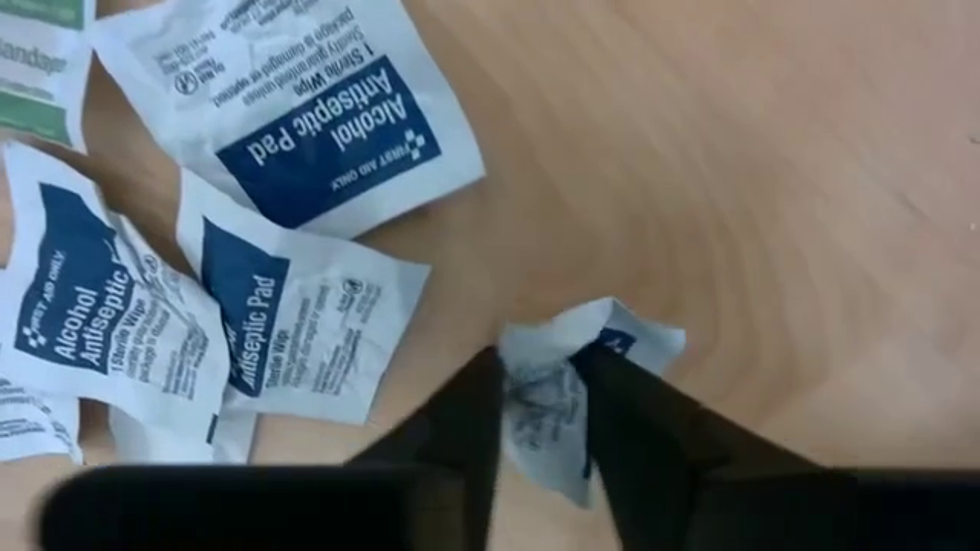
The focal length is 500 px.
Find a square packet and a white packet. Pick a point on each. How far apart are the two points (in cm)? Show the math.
Square packet: at (111, 322), depth ≈ 9.8 cm
White packet: at (291, 94), depth ≈ 8.2 cm
Gap across the image ≈ 5.8 cm
Depth gap = 9.8 − 8.2 = 1.6 cm
Distance = √(gap across the image² + depth gap²) = √(5.8² + 1.6²) = 6.0 cm
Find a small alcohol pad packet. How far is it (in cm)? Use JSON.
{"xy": [314, 296], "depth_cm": 9.4}
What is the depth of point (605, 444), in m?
0.09
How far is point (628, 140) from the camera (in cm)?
8.8
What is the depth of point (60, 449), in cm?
11.5
